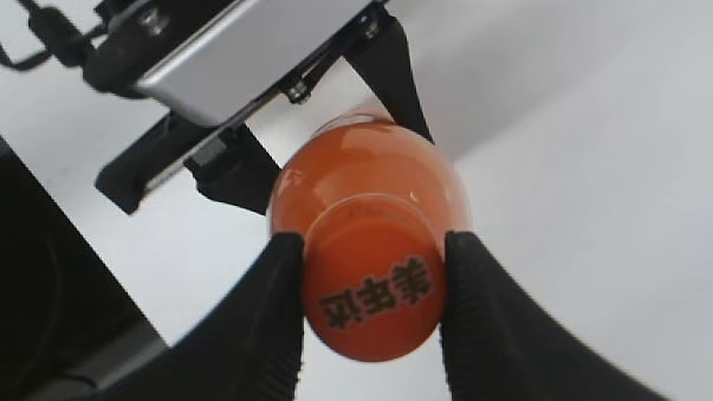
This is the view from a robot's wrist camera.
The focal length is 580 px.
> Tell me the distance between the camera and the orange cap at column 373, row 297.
0.112 metres
